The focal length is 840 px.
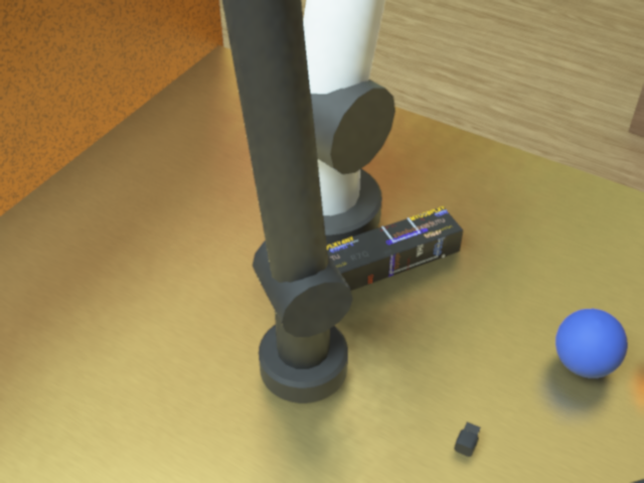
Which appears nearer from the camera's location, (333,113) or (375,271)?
(333,113)

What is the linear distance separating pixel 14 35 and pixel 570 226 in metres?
0.70

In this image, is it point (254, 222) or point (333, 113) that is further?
point (254, 222)

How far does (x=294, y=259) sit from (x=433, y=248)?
0.968 ft

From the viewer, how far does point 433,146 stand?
3.787ft

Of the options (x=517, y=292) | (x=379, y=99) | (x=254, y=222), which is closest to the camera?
(x=379, y=99)

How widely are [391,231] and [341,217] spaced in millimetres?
64

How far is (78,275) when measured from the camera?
0.98m

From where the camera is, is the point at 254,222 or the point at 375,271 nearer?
the point at 375,271

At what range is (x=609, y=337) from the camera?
2.740ft

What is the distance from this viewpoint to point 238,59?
1.937 feet

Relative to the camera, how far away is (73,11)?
1.03 m

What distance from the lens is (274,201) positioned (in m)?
0.68

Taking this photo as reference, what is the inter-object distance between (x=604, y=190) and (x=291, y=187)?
0.57m

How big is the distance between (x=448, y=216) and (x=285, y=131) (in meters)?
0.42

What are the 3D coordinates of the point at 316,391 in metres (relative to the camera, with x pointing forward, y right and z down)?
(0.844, -0.006, 0.151)

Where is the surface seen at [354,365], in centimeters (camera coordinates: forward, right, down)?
(89.2, 3.5, 13.2)

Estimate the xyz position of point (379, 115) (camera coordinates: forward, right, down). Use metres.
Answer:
(0.924, 0.063, -0.138)

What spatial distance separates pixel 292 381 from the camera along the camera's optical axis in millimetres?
836

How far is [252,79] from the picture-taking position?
0.60m

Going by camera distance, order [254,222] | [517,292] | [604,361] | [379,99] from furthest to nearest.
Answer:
[254,222]
[517,292]
[379,99]
[604,361]

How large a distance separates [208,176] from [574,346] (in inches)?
20.38

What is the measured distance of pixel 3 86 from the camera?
0.98 meters
